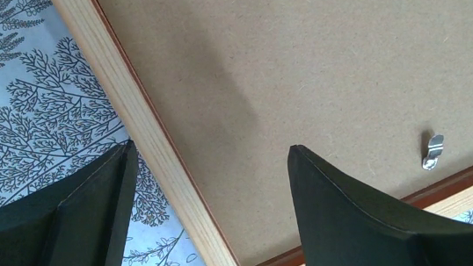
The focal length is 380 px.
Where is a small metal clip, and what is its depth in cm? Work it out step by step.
Location: (434, 146)
Edge pixels: (427, 170), (439, 134)
Apparent size = √((439 − 427)² + (170 − 134)²) = 38 px
True size ≈ 2.0 cm
Depth = focal length × true size / apparent size = 380 × 2.0 / 38 = 20.0 cm
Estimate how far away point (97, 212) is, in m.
0.100
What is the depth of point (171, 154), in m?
0.170
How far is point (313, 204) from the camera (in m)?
0.112
